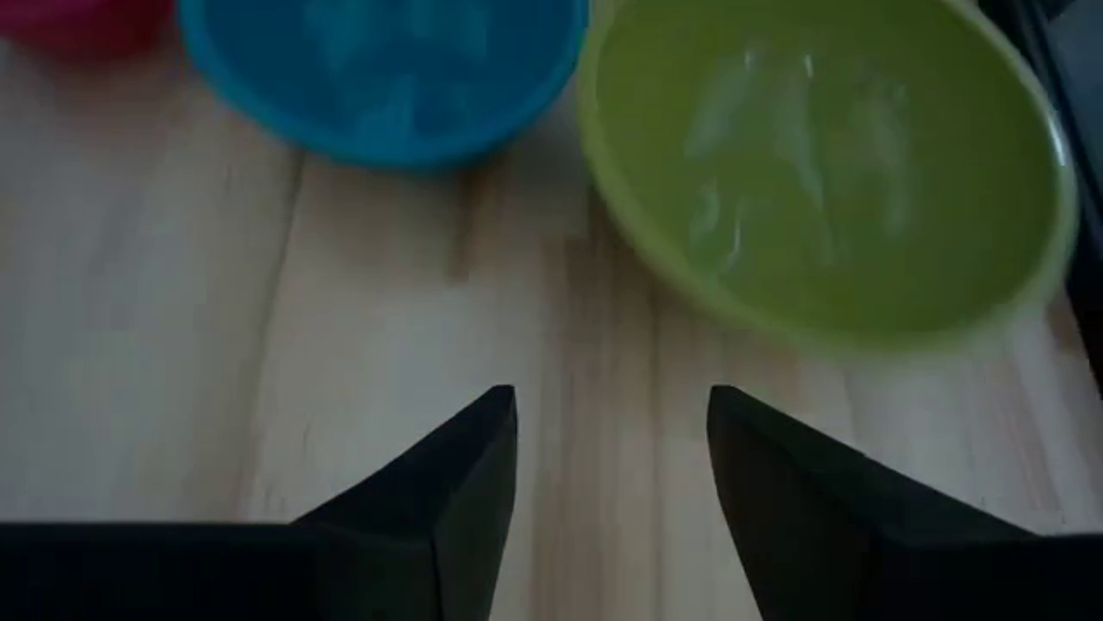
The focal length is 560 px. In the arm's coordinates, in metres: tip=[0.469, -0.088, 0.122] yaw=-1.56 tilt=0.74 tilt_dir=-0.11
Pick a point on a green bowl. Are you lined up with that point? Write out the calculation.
Green bowl: pixel (828, 171)
Where the gripper would land, going straight down: (545, 475)
Gap right in the image ≈ 0.133 m
Gap up in the image ≈ 0.140 m
Image right, in the arm's axes = (cos(yaw), sin(yaw)) = (cos(-1.56), sin(-1.56)) = (0.011, -1.000)
Image up, in the arm's axes = (-sin(yaw), cos(yaw)) = (1.000, 0.011)
Move = gap right * image right + gap up * image up = 0.133 * (0.011, -1.000) + 0.140 * (1.000, 0.011) = (0.141, -0.131) m
New position = tip + move = (0.469, -0.088) + (0.141, -0.131) = (0.610, -0.219) m
Distance to move = sqrt(0.141^2 + (-0.131)^2) = 0.192 m
Lined up (within 0.02 m)? 0.192 >= 0.02, so no
